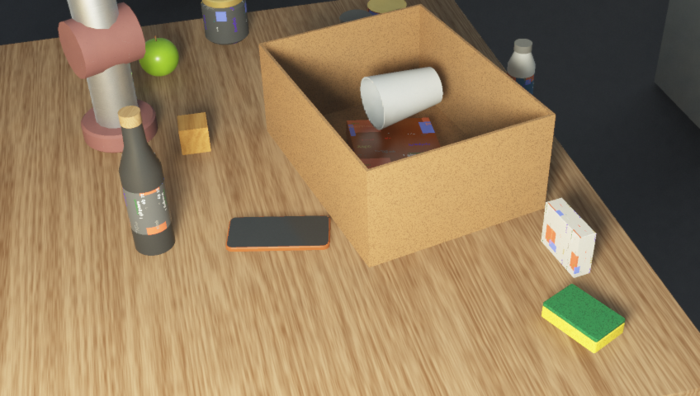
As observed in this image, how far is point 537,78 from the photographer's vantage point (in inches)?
141.32

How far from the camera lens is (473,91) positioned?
61.92 inches

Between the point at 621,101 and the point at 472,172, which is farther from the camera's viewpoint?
the point at 621,101

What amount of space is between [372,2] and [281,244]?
60.5 centimetres

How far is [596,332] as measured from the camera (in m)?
1.231

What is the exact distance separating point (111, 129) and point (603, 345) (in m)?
0.876

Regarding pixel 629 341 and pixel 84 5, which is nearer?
pixel 629 341

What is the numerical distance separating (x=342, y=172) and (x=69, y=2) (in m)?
0.524

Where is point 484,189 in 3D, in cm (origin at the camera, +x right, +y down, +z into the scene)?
(19.6, -1.3, 139.7)

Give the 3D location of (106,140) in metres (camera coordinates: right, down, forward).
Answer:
(-0.408, -0.096, 1.613)

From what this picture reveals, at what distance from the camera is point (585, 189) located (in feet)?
4.965

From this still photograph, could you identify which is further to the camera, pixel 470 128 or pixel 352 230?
pixel 470 128

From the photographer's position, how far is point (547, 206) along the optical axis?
4.495 ft

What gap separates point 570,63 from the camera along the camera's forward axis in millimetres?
3669

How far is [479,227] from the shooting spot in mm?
1437

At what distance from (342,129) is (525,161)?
1.250 ft

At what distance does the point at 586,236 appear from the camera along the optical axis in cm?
131.0
